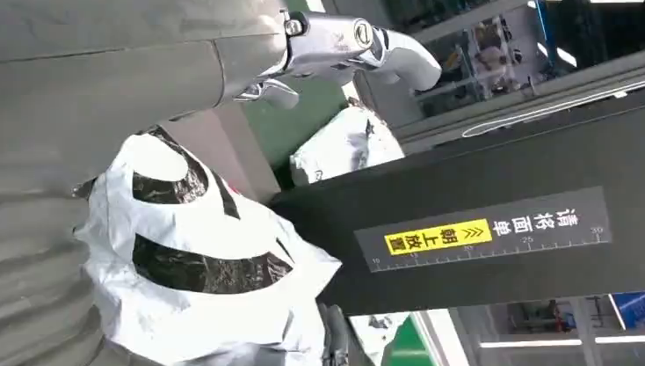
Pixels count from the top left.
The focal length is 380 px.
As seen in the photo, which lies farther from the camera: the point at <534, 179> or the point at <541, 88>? point at <541, 88>
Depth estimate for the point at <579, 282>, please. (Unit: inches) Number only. 11
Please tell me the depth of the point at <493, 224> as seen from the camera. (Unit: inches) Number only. 12
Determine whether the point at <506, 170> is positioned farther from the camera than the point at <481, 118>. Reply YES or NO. NO.
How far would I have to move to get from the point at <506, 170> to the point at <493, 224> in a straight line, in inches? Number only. 2
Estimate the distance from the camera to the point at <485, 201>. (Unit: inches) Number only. 12
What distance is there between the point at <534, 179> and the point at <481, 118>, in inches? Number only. 100
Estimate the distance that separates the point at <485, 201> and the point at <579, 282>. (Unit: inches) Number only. 4
